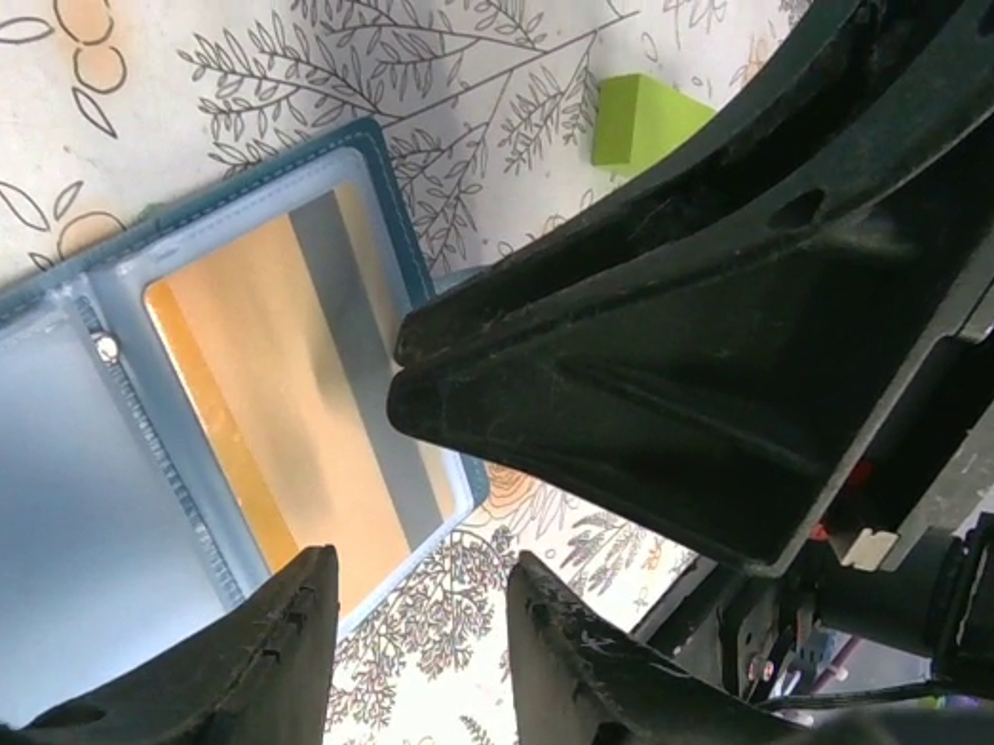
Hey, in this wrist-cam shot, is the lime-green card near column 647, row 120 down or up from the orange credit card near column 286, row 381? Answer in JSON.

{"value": "up"}

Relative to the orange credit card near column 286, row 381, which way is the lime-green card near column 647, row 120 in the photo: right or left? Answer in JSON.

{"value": "right"}

